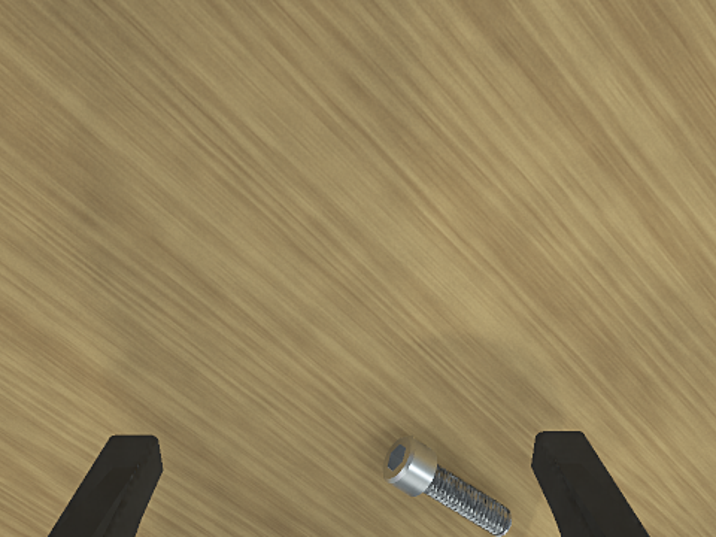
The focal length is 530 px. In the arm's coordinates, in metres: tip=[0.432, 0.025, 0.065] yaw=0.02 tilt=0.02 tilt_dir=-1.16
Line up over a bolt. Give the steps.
Bolt: pixel (442, 485)
Spot straight below the gripper: (344, 255)
Gap right in the image: about 0.035 m
Gap up in the image: about -0.086 m
Image right, in the arm's axes = (cos(yaw), sin(yaw)) = (cos(0.02), sin(0.02)) = (1.000, 0.020)
Image up, in the arm's axes = (-sin(yaw), cos(yaw)) = (-0.020, 1.000)
Move = gap right * image right + gap up * image up = 0.035 * (1.000, 0.020) + (-0.086) * (-0.020, 1.000) = (0.037, -0.085) m
Target = tip + move = (0.432, 0.025) + (0.037, -0.085) = (0.469, -0.060) m
Length of the move = sqrt(0.037^2 + (-0.085)^2) = 0.093 m
Lined up before the move (within 0.02 m)? 0.093 >= 0.02, so no
